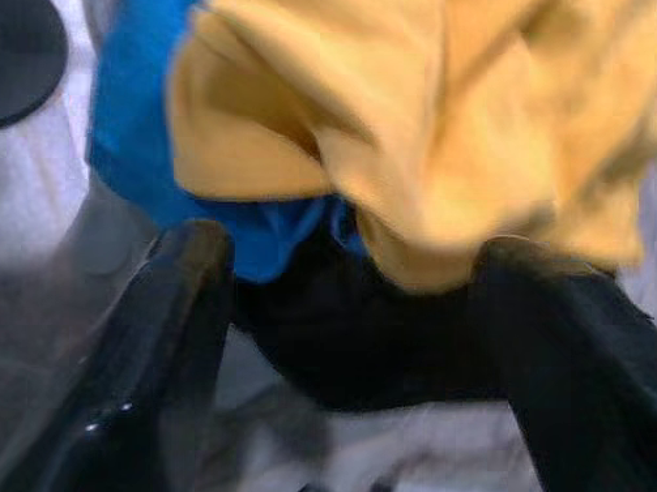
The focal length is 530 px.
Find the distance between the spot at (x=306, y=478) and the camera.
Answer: 78.7 centimetres.
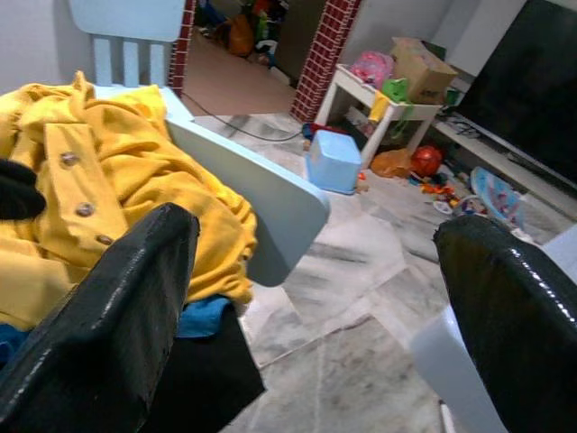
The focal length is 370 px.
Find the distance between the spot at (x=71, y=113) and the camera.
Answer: 34.5 centimetres.
